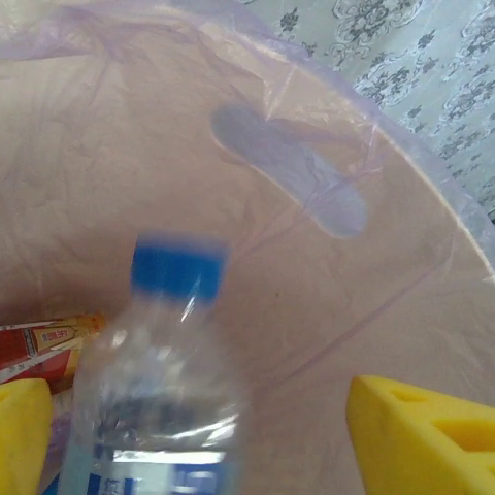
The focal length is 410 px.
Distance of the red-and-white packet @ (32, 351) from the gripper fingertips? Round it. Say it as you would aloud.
twenty-four centimetres

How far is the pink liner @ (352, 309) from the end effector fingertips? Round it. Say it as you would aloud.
twelve centimetres

